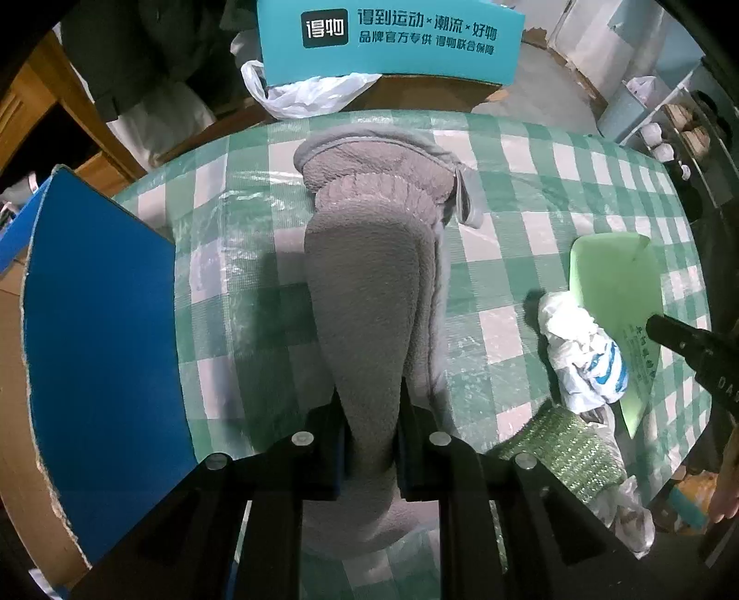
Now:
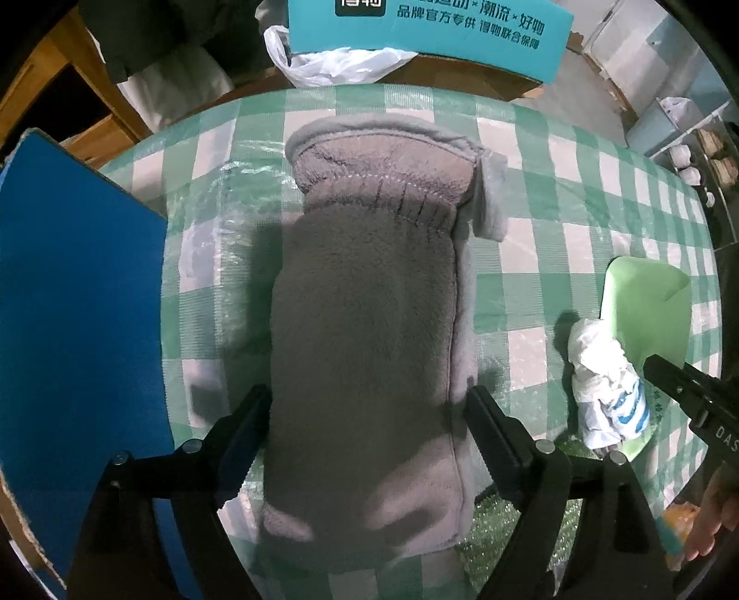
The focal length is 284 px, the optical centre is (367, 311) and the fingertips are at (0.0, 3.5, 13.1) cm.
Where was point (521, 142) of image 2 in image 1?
[475, 146]
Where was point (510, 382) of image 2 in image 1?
[487, 357]
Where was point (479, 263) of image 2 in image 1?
[450, 254]
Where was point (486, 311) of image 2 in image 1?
[457, 296]
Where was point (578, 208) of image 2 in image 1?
[535, 197]
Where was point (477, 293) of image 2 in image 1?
[450, 280]
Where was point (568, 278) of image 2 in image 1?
[532, 259]
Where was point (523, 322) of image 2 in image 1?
[492, 302]
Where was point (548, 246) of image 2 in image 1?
[509, 234]
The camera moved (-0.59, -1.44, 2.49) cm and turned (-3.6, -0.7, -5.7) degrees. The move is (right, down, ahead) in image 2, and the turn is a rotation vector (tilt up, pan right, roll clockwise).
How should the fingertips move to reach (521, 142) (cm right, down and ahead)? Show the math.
In image 1: (475, 146)
Lens distortion: too large to triangulate
Estimated depth ≈ 14.6 cm
Right of the camera ≈ 10.4 cm
Down from the camera ≈ -11.4 cm
Offset = (right, down, depth) − fingertips = (10.4, -11.4, 14.6) − (0.0, 3.5, 13.1) = (10.4, -14.9, 1.5) cm
Would closing now pinch that exact spot? no
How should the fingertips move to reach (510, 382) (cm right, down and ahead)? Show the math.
In image 1: (487, 357)
Lens distortion: too large to triangulate
Estimated depth ≈ 14.5 cm
Right of the camera ≈ 8.2 cm
Down from the camera ≈ 4.1 cm
Offset = (right, down, depth) − fingertips = (8.2, 4.1, 14.5) − (0.0, 3.5, 13.1) = (8.2, 0.6, 1.4) cm
Would closing now pinch that exact spot? no
